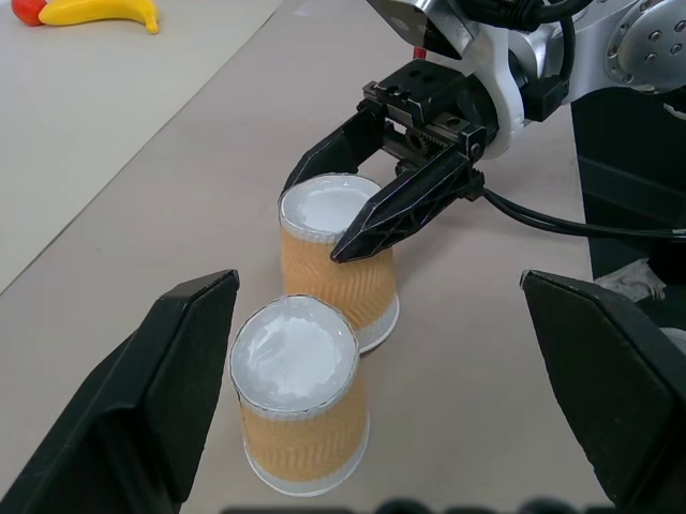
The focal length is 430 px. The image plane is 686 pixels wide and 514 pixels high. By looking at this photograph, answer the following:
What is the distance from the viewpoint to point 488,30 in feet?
0.638

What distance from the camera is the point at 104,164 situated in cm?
37.3

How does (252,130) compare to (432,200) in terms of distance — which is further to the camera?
(252,130)

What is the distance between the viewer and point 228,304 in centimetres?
9.5

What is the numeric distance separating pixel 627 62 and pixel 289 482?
291 millimetres

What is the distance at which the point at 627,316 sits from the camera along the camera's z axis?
0.237ft

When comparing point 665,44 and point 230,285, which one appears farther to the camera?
point 665,44

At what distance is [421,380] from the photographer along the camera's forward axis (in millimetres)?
239

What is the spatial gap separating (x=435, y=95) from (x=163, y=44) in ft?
1.530

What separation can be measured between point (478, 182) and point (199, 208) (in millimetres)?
217

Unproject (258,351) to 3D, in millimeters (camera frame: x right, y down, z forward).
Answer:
(-33, 36, 164)

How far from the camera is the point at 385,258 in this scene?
8.55 inches

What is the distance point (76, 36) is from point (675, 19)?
643mm

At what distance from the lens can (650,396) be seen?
62 millimetres

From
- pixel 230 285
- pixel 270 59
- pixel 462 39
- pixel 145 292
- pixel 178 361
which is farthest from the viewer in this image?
pixel 270 59

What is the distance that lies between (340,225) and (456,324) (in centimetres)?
11.1

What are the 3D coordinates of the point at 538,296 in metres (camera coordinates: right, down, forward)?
(0.045, 0.008, 0.097)

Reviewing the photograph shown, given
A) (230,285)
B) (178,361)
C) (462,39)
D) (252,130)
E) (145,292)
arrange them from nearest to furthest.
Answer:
(178,361), (230,285), (462,39), (145,292), (252,130)

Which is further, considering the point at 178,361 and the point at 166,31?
the point at 166,31

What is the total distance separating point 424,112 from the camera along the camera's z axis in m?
0.208

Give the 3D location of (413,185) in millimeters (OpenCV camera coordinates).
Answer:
(32, -35, 195)

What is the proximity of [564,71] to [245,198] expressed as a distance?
0.235 m

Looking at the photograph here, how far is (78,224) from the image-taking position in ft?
1.067
